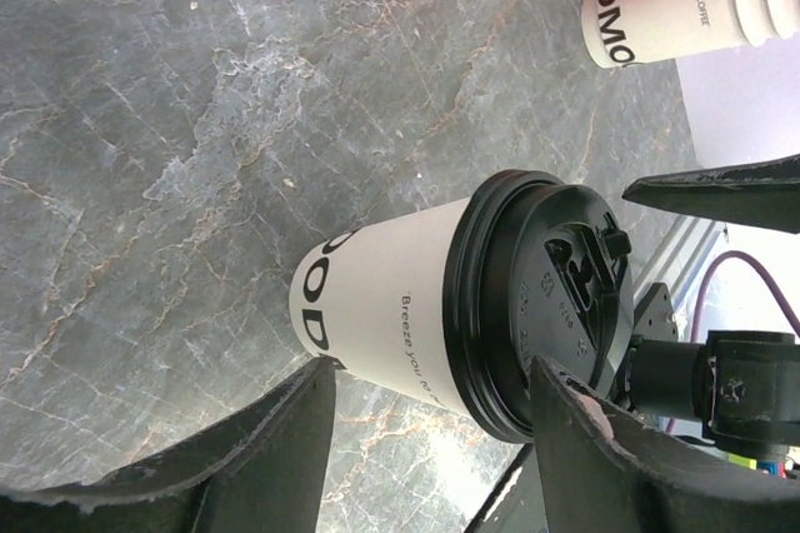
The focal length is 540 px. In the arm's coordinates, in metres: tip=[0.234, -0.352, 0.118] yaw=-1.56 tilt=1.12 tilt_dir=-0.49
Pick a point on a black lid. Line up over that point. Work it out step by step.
Black lid: pixel (536, 275)
Going straight down, the gripper lands at: (249, 352)
Gap right in the picture ≈ 0.030 m
Gap up in the picture ≈ 0.027 m
Picture right, in the arm's axes = (cos(yaw), sin(yaw)) = (cos(-1.56), sin(-1.56)) = (0.011, -1.000)
Picture up, in the arm's axes = (-sin(yaw), cos(yaw)) = (1.000, 0.011)
Move = gap right · picture right + gap up · picture up = 0.030 · (0.011, -1.000) + 0.027 · (1.000, 0.011) = (0.027, -0.030) m
New position = tip + move = (0.234, -0.352) + (0.027, -0.030) = (0.261, -0.382) m
Length of the move = √(0.027² + (-0.030)²) = 0.040 m
Lined up before moving (within 0.02 m)? 0.040 ≥ 0.02, so no
